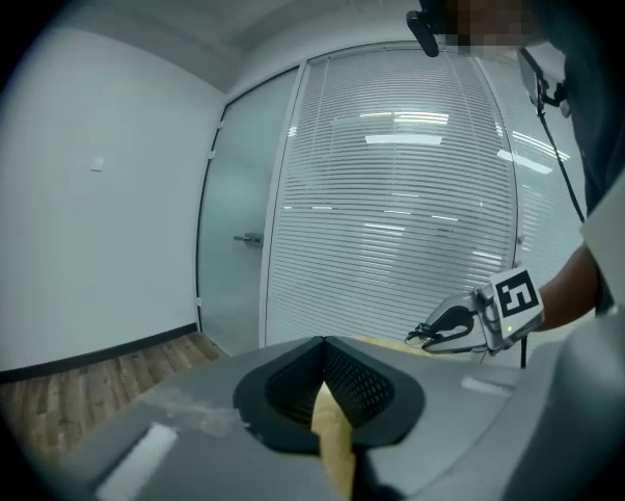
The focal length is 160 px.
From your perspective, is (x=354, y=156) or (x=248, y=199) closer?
(x=354, y=156)

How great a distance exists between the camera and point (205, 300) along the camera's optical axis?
1.202 m

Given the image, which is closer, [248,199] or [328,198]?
[328,198]

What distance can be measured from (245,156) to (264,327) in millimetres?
1115

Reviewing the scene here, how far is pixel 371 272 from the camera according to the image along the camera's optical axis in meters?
0.605

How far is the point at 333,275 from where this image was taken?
674 mm

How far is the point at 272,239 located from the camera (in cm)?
80.2

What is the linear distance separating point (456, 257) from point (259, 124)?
1353 mm

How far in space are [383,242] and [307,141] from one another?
0.630 meters

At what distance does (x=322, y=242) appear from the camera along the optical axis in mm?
696

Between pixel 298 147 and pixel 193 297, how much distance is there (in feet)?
5.003

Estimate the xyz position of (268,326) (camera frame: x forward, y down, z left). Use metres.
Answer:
(0.835, 0.441, 0.257)

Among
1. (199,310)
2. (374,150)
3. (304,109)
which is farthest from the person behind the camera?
(199,310)

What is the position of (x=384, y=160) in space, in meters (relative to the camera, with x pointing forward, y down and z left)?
(0.573, -0.381, -0.301)

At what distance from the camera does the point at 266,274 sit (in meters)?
0.817

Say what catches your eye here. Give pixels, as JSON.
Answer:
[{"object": "frosted glass door", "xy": [237, 258]}]

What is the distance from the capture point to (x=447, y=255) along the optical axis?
47.5 centimetres

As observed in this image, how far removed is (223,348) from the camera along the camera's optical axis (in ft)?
3.707
